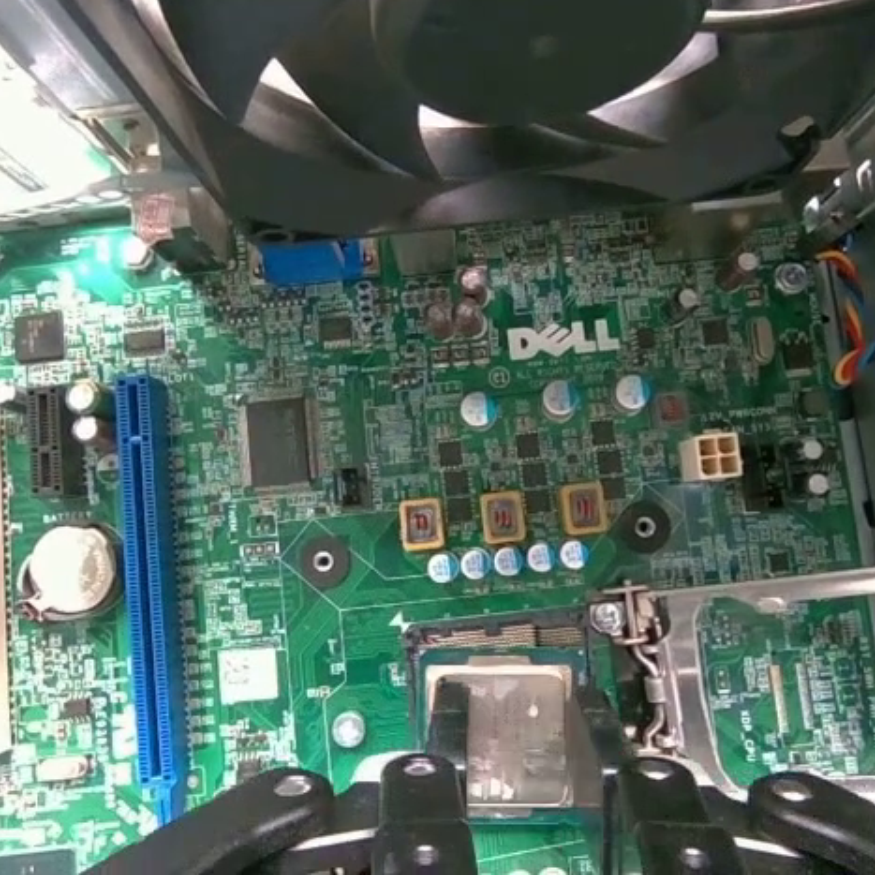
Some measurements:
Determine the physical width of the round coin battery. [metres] 0.023
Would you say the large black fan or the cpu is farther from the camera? cpu
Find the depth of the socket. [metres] 0.165
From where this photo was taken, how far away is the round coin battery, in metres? 0.164
